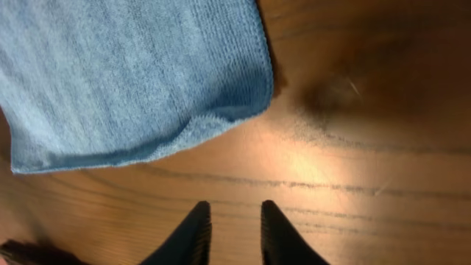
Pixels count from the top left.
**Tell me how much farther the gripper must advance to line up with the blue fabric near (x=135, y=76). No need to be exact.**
Around 8 centimeters.

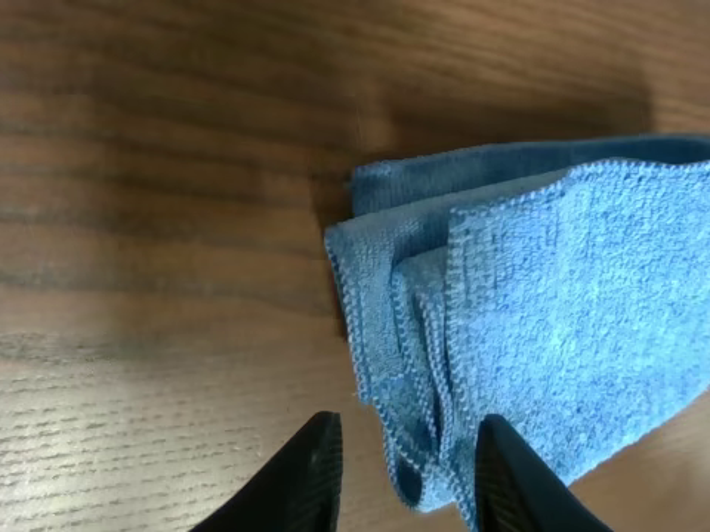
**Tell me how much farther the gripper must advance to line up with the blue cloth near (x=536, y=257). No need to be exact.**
Around 5 centimeters.

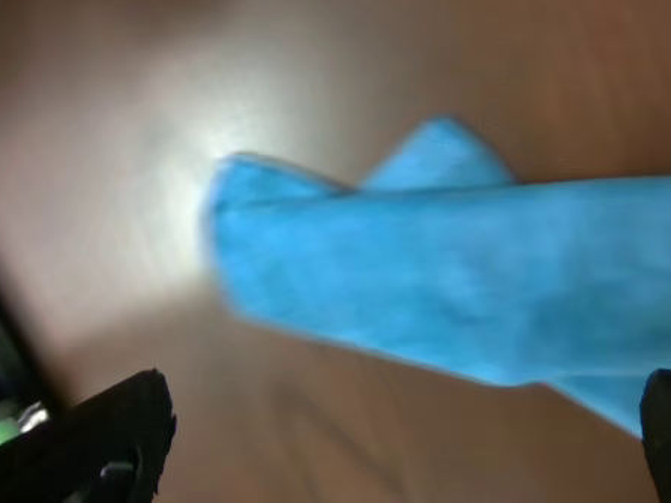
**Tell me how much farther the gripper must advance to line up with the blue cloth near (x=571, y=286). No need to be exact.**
Around 17 centimeters.

